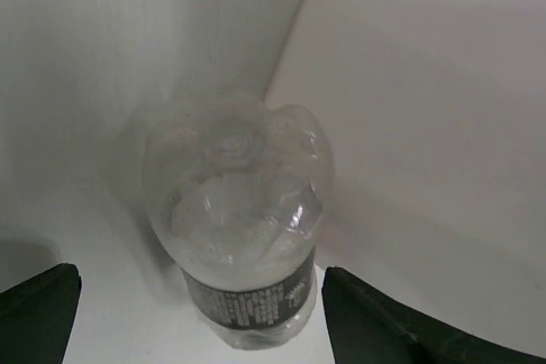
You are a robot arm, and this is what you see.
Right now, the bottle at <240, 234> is 25 mm from the gripper tips.
